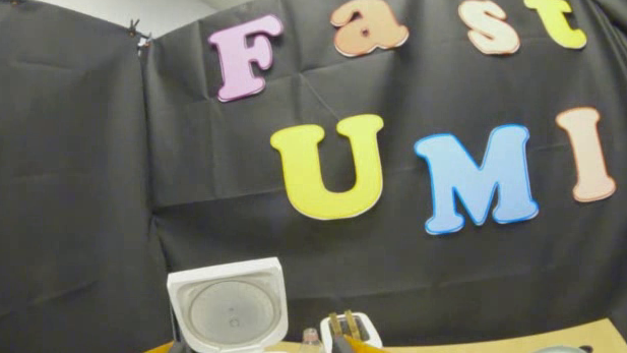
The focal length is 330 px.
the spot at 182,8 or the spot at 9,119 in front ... the spot at 9,119
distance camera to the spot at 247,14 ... 114.4 centimeters
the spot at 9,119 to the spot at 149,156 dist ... 61.1 centimeters
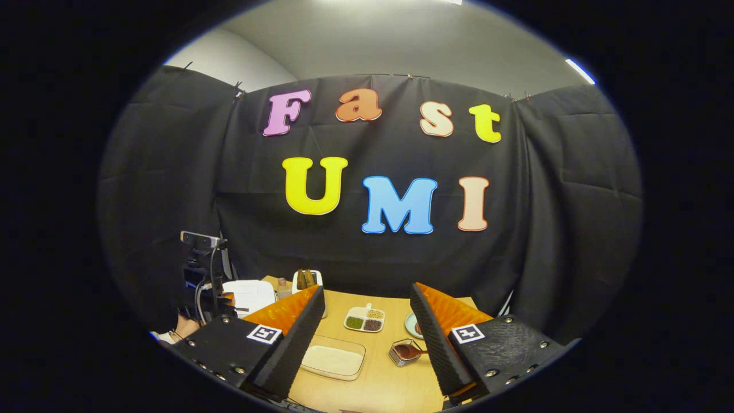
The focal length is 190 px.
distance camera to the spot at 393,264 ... 90.7 centimeters
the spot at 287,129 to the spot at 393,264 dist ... 96.3 centimeters
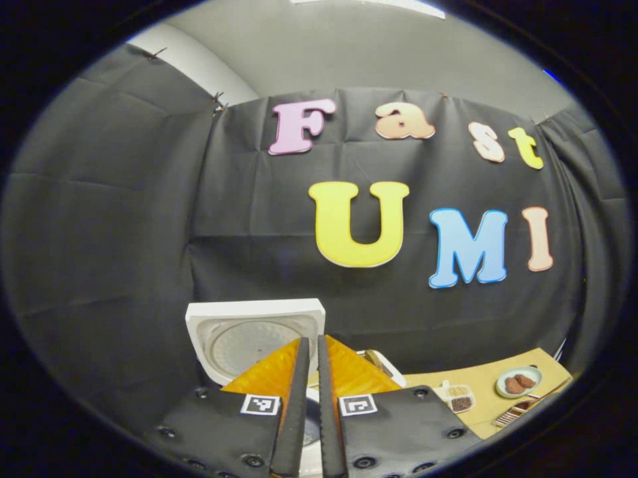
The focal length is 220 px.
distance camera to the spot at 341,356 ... 11.6 centimeters
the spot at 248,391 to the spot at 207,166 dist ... 105.4 centimeters
